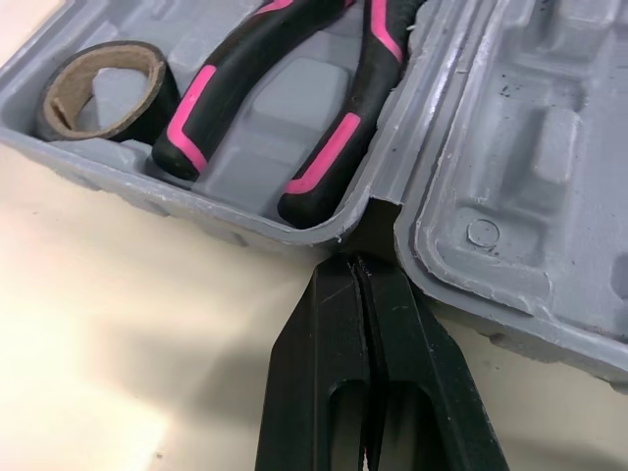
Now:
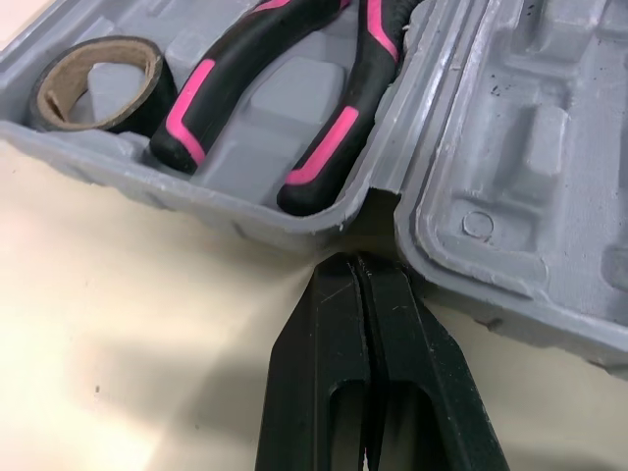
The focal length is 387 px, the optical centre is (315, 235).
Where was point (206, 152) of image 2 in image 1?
[208, 159]
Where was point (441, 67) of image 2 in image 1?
[446, 70]
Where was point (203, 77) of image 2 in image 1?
[204, 83]
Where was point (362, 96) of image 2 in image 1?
[364, 102]
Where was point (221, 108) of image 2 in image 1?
[222, 114]
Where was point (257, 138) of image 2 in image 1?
[259, 144]
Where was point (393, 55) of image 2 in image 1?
[398, 57]
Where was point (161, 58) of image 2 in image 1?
[164, 63]
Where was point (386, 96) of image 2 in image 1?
[389, 101]
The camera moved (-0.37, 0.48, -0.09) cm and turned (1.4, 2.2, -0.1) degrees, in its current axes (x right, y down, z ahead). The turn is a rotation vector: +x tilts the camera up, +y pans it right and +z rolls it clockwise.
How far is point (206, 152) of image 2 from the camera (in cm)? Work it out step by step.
In image 1: (208, 159)
Lens distortion: small
Without the rotation = (208, 159) rotated by (-1.4, -2.2, 0.1) degrees = (192, 168)
Shift in y = 168 - 152 = 16 px
Pixels from centre = 168 - 235 = -67 px
Depth = (focal length * move down - pixels from centre * move ahead) / shift = (387 * 0.48 - (-67) * (-0.09)) / 16 = (185.76 - 6.03) / 16 = 179.73 / 16 = 11.2 cm
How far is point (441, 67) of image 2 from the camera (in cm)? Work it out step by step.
In image 1: (446, 70)
Lens distortion: small
Without the rotation = (446, 70) rotated by (-1.4, -2.2, 0.1) degrees = (429, 83)
Shift in y = 83 - 67 = 16 px
Pixels from centre = 83 - 235 = -152 px
Depth = (focal length * move down - pixels from centre * move ahead) / shift = (387 * 0.48 - (-152) * (-0.09)) / 16 = (185.76 - 13.68) / 16 = 172.08 / 16 = 10.8 cm
